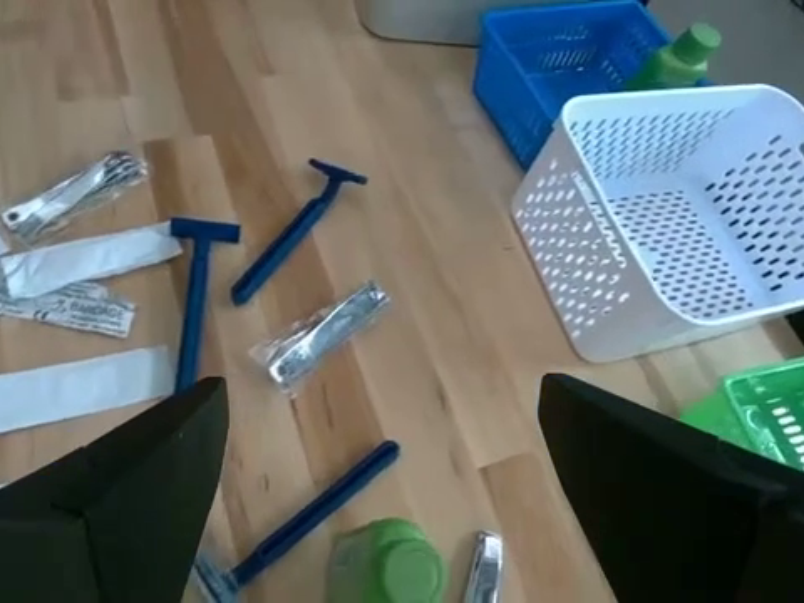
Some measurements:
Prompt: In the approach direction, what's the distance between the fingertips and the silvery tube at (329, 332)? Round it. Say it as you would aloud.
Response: seven inches

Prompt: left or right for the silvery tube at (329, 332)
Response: left

